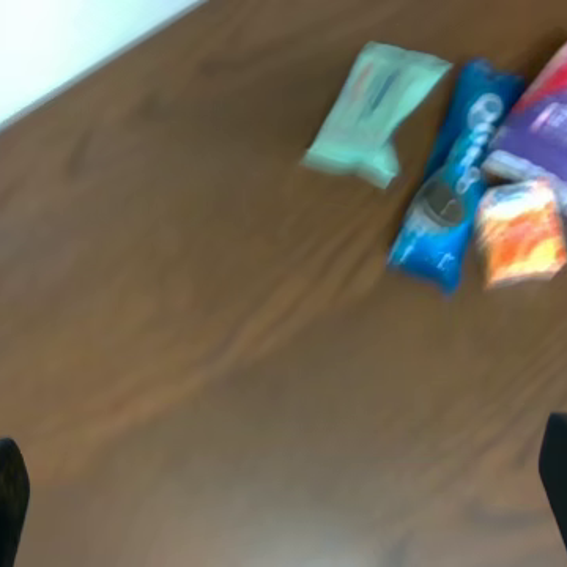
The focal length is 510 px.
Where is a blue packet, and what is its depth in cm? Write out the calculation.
Pixel: (435, 235)
Endpoints: (420, 276), (501, 73)
Size in pixels = sqrt((501 - 420)**2 + (276 - 73)**2) = 219 px
Real size ~ 19.0 cm
Depth = focal length * real size / size in pixels = 510 * 19.0 / 219 = 44.2 cm
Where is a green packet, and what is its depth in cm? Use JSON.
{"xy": [396, 73], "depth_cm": 44.2}
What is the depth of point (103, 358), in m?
0.466
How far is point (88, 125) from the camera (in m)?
0.524
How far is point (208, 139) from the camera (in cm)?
49.8
